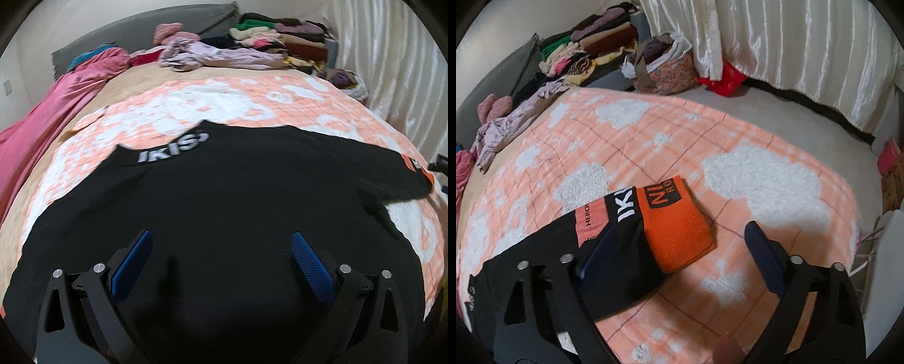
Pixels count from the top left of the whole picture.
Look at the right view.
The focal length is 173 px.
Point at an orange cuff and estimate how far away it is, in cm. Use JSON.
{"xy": [677, 224], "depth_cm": 14.1}
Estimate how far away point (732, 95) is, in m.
1.193
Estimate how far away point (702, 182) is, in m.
0.183
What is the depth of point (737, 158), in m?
0.193
